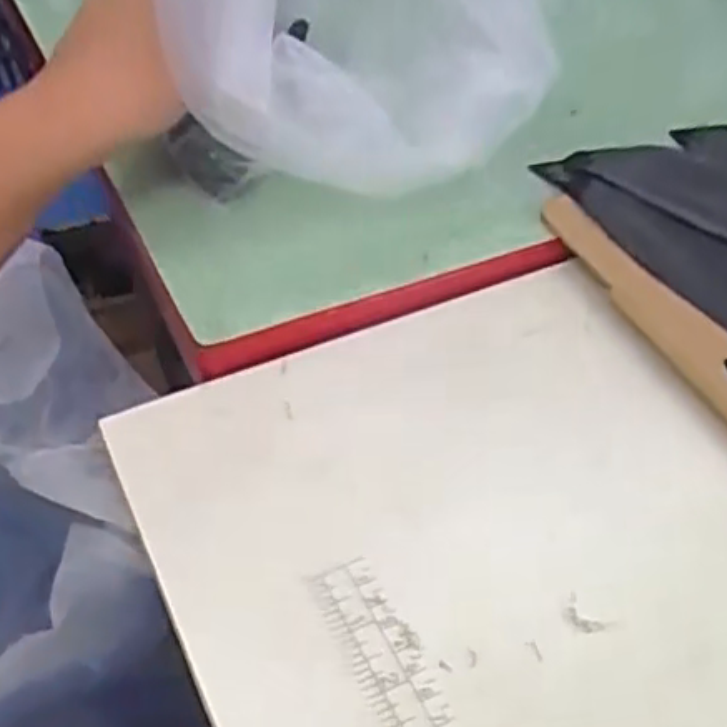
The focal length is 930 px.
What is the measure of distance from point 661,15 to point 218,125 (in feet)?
1.36

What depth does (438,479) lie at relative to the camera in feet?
1.15

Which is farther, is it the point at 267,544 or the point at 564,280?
the point at 564,280

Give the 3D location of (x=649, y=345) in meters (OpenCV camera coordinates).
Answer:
(0.119, -0.007, 0.380)

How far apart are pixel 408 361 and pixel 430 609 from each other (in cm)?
12.8

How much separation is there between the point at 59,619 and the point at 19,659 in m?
0.03

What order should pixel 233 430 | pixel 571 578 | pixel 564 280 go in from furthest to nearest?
pixel 564 280 > pixel 233 430 > pixel 571 578

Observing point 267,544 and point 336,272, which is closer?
point 267,544

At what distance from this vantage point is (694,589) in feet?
0.97

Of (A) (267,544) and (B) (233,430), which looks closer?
(A) (267,544)

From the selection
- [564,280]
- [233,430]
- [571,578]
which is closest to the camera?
[571,578]

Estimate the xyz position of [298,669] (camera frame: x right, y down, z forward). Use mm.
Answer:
(-21, 100, 294)

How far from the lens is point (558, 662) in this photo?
0.28m

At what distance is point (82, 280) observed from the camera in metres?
0.57

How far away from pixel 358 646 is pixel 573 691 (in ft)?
0.23

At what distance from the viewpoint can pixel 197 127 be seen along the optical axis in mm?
445

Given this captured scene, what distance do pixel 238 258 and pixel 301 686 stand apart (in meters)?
0.23

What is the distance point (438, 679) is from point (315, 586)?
2.20 inches

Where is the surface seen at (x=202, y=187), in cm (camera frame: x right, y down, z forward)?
(-7.6, -8.2, 47.8)

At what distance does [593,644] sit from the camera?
0.29 m

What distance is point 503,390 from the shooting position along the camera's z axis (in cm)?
37.7

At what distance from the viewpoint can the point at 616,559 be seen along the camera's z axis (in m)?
0.31

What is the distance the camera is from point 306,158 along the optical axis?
0.43 metres
